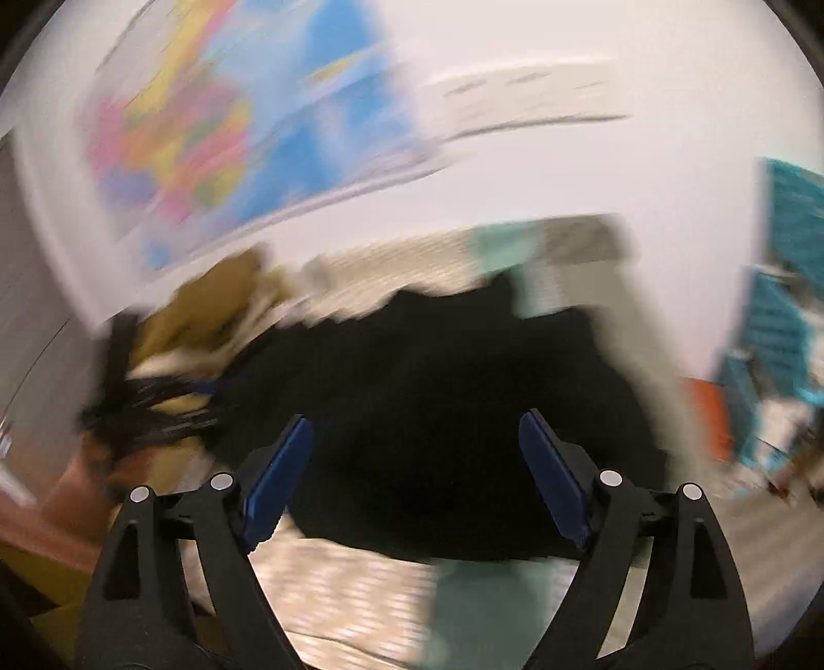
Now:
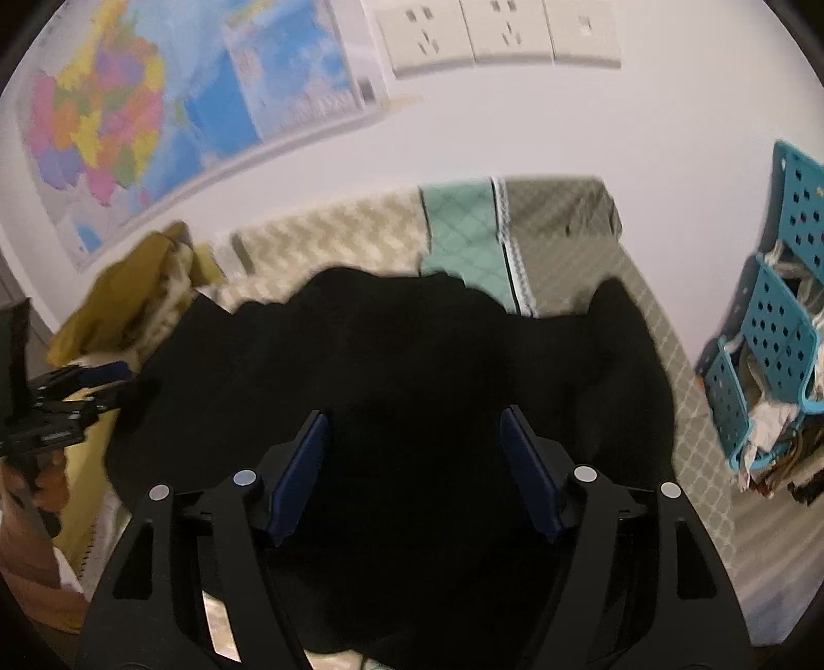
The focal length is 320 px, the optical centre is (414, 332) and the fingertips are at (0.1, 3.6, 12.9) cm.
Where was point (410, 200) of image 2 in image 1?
[468, 235]
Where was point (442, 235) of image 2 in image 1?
[494, 261]
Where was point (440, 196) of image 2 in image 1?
[491, 231]
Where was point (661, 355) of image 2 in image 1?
[636, 363]
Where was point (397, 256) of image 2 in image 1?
[459, 278]
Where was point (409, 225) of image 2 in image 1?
[468, 253]
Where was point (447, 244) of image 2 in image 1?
[497, 268]
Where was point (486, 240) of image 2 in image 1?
[527, 265]
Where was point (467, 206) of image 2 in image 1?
[513, 239]
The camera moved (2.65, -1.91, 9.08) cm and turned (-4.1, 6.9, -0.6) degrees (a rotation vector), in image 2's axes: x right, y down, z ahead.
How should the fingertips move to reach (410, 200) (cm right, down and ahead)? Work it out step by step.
Same point in image 1: (468, 235)
Lens distortion: too large to triangulate
Depth by eye ≈ 32.9 cm
Right of the camera ≈ -0.5 cm
Down from the camera ≈ -14.5 cm
Offset = (right, down, depth) - fingertips = (-0.5, -14.5, 32.9) - (0.1, 3.6, 12.9) = (-0.6, -18.1, 20.0) cm
If I closed now, would that point be between the fingertips? no
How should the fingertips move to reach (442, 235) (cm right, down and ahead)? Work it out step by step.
Same point in image 1: (494, 261)
Lens distortion: too large to triangulate
Depth by eye ≈ 33.9 cm
Right of the camera ≈ 3.0 cm
Down from the camera ≈ -10.7 cm
Offset = (right, down, depth) - fingertips = (3.0, -10.7, 33.9) - (0.1, 3.6, 12.9) = (2.9, -14.3, 21.0) cm
If I closed now, would that point be between the fingertips? no
